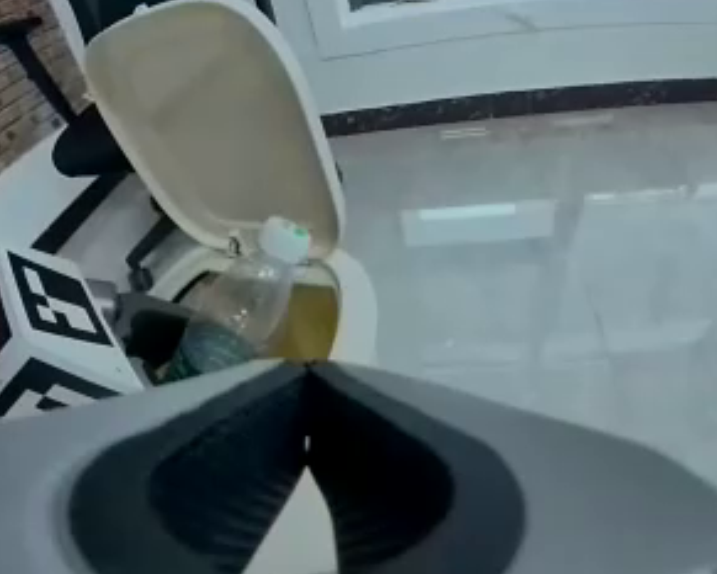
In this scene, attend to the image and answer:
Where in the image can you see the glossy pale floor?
[678,215]

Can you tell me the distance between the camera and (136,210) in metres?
1.200

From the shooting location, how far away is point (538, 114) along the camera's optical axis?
1.116 meters

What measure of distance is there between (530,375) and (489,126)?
82.2 centimetres

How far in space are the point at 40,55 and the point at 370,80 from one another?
126.4cm

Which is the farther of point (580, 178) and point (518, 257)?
point (580, 178)

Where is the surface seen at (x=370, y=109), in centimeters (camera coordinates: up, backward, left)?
(59.5, -116.3, -5.3)

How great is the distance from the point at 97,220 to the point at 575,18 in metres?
1.796

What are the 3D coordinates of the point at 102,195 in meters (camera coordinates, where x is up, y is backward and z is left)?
(0.325, -1.287, 1.057)

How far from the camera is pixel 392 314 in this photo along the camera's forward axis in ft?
2.625

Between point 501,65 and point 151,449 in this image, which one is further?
point 501,65

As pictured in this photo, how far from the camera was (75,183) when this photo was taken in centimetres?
117.7

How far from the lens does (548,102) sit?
1076 mm

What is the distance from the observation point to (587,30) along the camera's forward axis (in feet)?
2.862

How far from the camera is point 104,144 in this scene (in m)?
0.573

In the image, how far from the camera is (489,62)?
995mm

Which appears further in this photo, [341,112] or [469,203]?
[341,112]

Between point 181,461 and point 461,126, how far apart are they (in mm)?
1275
